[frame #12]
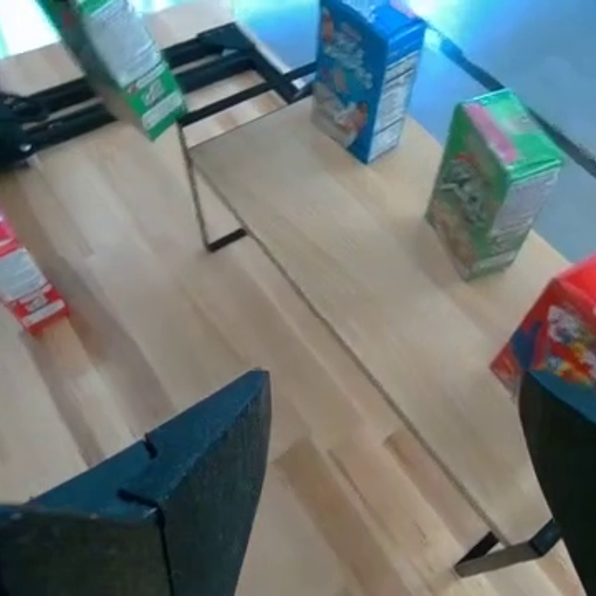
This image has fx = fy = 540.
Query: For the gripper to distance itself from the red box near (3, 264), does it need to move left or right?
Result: right
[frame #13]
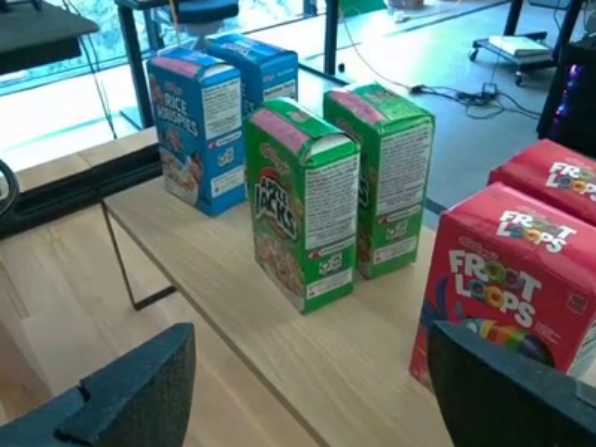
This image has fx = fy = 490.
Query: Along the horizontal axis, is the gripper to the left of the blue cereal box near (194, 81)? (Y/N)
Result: N
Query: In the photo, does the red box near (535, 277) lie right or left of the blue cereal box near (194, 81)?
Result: right
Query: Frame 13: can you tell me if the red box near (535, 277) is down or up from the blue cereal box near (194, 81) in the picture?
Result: down
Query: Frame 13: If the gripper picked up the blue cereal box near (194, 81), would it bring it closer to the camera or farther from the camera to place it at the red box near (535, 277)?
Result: closer
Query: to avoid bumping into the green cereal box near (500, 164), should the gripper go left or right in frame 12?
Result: left
